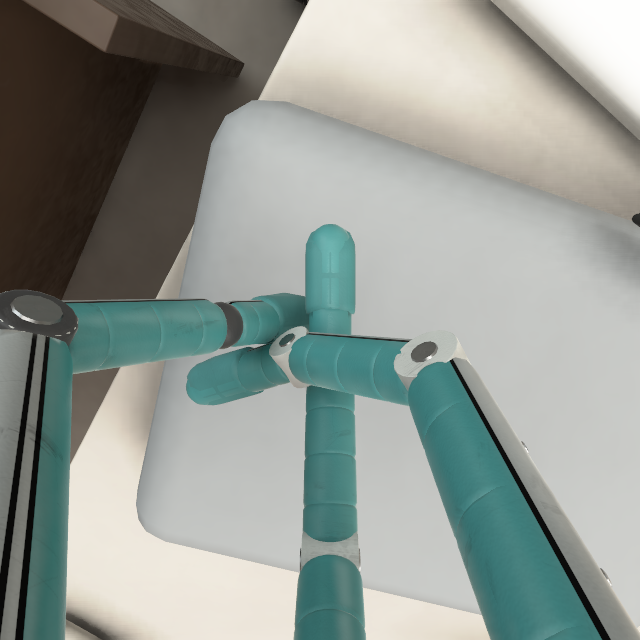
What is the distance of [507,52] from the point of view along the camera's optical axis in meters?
0.30

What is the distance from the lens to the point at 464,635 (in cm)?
52.7

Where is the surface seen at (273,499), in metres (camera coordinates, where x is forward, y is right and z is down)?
(0.331, -0.031, 0.121)

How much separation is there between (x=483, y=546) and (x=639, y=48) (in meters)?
0.29

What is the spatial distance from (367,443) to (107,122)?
2.653ft

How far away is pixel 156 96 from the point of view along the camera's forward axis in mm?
1042

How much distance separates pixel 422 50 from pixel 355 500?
10.87 inches

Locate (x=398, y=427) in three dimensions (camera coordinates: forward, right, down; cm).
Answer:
(30.5, 4.9, 6.7)

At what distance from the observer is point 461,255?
0.26m

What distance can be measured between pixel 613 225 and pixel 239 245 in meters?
0.20

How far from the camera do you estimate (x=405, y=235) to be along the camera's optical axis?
0.836 feet

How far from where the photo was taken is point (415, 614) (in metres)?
0.51

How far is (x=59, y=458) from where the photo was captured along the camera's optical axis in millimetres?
67

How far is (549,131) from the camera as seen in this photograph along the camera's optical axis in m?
0.32

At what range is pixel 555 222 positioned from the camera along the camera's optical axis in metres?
0.26

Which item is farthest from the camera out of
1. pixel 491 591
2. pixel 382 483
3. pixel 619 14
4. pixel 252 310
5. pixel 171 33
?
pixel 171 33

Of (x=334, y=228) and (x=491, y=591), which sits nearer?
(x=491, y=591)

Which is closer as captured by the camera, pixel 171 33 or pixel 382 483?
pixel 382 483

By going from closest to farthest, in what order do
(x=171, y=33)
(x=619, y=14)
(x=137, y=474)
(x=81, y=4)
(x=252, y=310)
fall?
1. (x=252, y=310)
2. (x=619, y=14)
3. (x=81, y=4)
4. (x=137, y=474)
5. (x=171, y=33)

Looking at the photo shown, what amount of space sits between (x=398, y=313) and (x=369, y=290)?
22mm

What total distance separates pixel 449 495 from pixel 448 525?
0.985 feet

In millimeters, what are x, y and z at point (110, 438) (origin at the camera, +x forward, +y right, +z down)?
(424, -181, 102)

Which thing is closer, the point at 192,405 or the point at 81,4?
the point at 192,405
